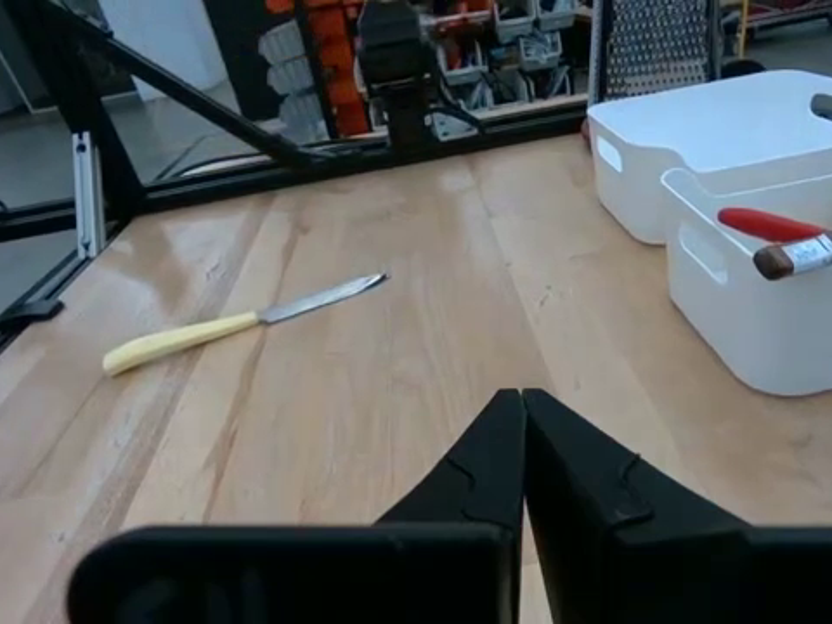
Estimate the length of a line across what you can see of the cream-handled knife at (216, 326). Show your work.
True size ≈ 21.5 cm
Opposite edges: (102, 364), (382, 273)
Apparent size = √((382 − 102)² + (364 − 273)²) = 294 px
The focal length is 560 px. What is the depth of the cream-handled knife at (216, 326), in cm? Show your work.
Distance from the camera = focal length × true size ÷ apparent size = 560 × 21.5 ÷ 294 = 41.0 cm
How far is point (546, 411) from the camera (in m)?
0.091
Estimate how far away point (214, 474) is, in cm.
30.4
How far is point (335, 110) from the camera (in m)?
2.636
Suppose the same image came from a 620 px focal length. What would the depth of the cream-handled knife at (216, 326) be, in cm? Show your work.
Distance from the camera = focal length × true size ÷ apparent size = 620 × 21.5 ÷ 294 = 45.3 cm
